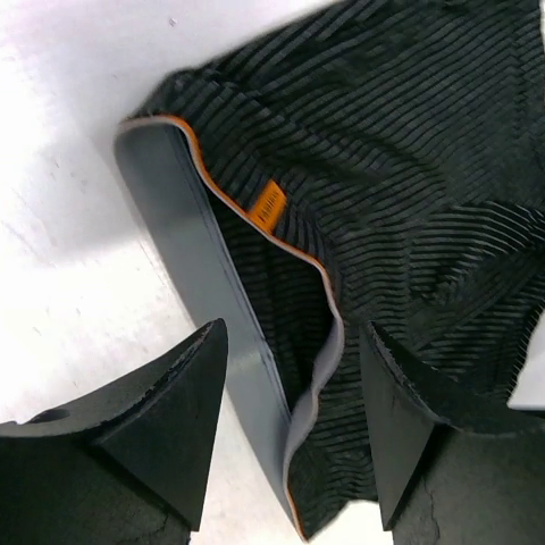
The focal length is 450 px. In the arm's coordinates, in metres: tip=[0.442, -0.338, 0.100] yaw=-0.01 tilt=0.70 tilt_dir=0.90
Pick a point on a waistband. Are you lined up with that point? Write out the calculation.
Waistband: pixel (204, 267)
Going straight down, the gripper lands at: (223, 259)
Error right in the image ≈ -0.010 m
Error up in the image ≈ -0.003 m
Image right, in the arm's axes = (cos(yaw), sin(yaw)) = (cos(-0.01), sin(-0.01)) = (1.000, -0.010)
Image up, in the arm's axes = (-sin(yaw), cos(yaw)) = (0.010, 1.000)
Move = error right × image right + error up × image up = -0.010 × (1.000, -0.010) + (-0.003) × (0.010, 1.000) = (-0.010, -0.003) m
Goal = tip + move = (0.442, -0.338) + (-0.010, -0.003) = (0.432, -0.341) m
Length of the move = √((-0.010)² + (-0.003)²) = 0.010 m
Lined up (within 0.02 m)? 0.010 < 0.02, so yes
